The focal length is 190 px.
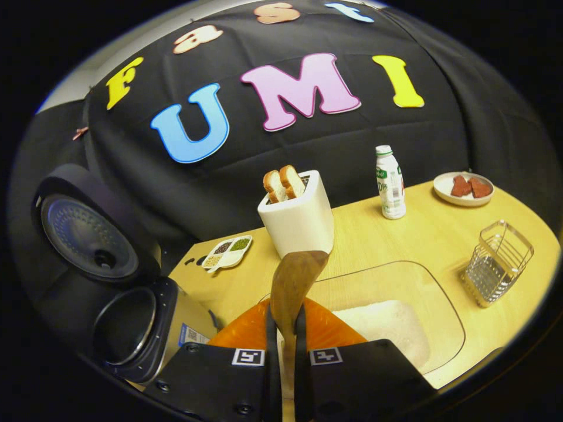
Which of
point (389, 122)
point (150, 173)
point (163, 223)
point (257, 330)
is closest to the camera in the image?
point (257, 330)

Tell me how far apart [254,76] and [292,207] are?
580 mm

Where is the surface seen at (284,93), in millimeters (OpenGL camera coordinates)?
(7, 465, -539)

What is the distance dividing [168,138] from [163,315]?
2.394 ft

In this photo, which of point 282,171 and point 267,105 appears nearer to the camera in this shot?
point 282,171

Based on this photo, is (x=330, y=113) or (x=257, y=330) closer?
(x=257, y=330)

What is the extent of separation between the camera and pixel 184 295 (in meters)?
0.23

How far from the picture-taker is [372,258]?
1.125ft

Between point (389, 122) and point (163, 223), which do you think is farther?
point (163, 223)

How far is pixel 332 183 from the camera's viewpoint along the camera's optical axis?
66.4 cm

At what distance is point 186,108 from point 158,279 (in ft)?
2.24

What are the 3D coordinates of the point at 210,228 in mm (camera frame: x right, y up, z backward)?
(-298, -84, -755)

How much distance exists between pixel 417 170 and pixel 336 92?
18.40 inches

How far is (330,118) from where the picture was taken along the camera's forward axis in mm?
566

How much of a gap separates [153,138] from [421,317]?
100.1 centimetres

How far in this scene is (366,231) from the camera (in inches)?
17.26

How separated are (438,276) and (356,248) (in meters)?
0.20

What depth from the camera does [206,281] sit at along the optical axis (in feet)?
1.54

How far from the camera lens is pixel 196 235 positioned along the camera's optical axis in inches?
30.02

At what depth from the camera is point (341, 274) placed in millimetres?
342

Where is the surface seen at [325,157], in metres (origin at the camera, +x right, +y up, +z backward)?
(0.152, 0.214, -0.627)

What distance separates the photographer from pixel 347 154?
61.5cm

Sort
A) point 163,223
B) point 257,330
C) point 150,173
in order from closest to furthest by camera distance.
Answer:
point 257,330, point 150,173, point 163,223
